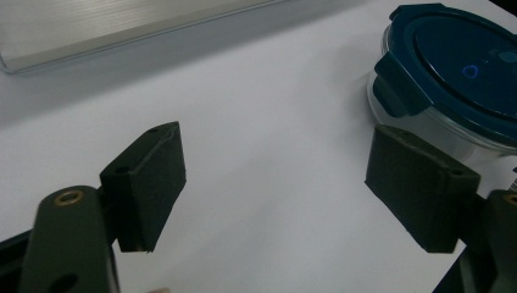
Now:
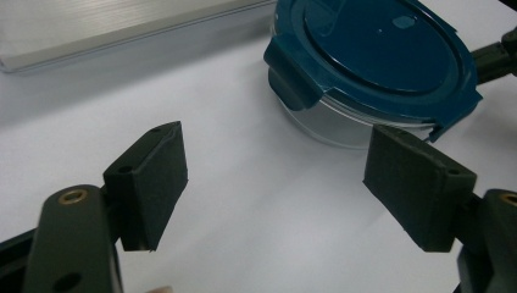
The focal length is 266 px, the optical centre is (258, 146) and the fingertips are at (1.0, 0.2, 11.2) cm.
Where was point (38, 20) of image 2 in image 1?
[39, 23]
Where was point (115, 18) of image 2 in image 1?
[113, 21]
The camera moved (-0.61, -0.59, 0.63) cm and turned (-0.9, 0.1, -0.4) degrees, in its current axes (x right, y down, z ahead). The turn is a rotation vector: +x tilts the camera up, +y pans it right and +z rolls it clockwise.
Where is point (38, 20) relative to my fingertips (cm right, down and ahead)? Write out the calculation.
Match in image 1: (39, 23)
Lens distortion: small
With the camera's turn undone = (39, 23) rotated by (0.9, -0.1, 0.4) degrees = (37, 16)
Parallax in y = 16 - 20 = -4 px, too small to triangulate
Depth by eye ~ 20.0 cm
Right of the camera ~ -16.8 cm
Down from the camera ~ -9.6 cm
From the fingertips = (right, down, depth) - fingertips = (-16.8, -9.6, 20.0) - (1.0, 0.2, 11.2) = (-17.8, -9.8, 8.8) cm
Would closing now pinch that exact spot? no
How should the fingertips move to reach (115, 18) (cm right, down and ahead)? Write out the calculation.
Match in image 1: (113, 21)
Lens distortion: small
With the camera's turn undone = (113, 21) rotated by (0.9, -0.1, 0.4) degrees = (112, 15)
Parallax in x = 112 - 115 = -3 px, too small to triangulate
Depth by eye ~ 21.6 cm
Right of the camera ~ -11.8 cm
Down from the camera ~ -10.5 cm
From the fingertips = (right, down, depth) - fingertips = (-11.8, -10.5, 21.6) - (1.0, 0.2, 11.2) = (-12.8, -10.7, 10.4) cm
Would closing now pinch that exact spot? no
